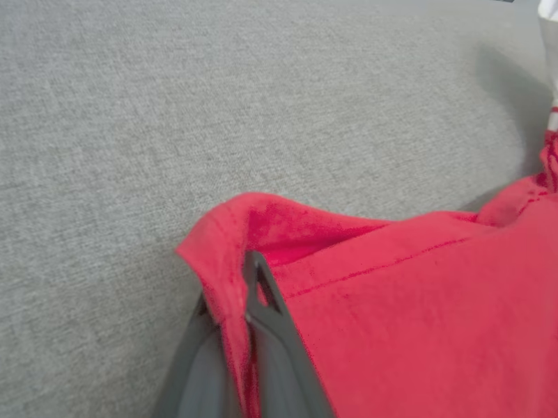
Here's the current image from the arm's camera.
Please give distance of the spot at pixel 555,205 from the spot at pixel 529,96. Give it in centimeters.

14.8

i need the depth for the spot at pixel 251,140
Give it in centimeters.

15.1

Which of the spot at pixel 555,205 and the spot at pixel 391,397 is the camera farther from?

spot at pixel 555,205

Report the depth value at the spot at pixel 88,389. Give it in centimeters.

8.8

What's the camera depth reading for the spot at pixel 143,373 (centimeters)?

9.5

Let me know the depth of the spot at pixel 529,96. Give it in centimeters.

29.4

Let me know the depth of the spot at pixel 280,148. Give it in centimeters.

15.5

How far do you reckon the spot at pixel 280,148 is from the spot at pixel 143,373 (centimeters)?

10.3

